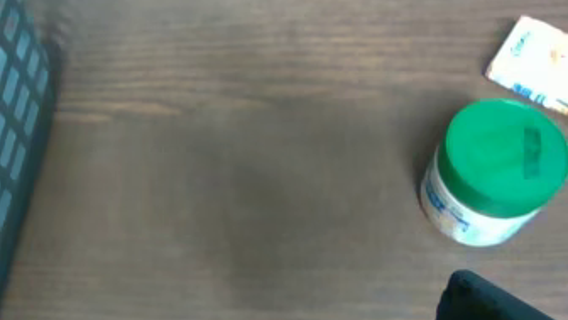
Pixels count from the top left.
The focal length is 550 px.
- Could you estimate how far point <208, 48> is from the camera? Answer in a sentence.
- The distance from the camera to point <208, 48> is 46.9 centimetres.
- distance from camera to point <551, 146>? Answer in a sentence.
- The distance between the lens and point <551, 146> is 33.3 centimetres.
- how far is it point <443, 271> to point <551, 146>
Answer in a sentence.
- The distance from point <443, 271> to point <551, 146> is 10.9 centimetres.
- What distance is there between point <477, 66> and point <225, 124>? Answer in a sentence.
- In the real scene, point <477, 66> and point <225, 124> are separated by 20.3 centimetres, point to point.
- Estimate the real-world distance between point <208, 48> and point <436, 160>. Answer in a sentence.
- As the crow flies, point <208, 48> to point <436, 160> is 21.7 centimetres.
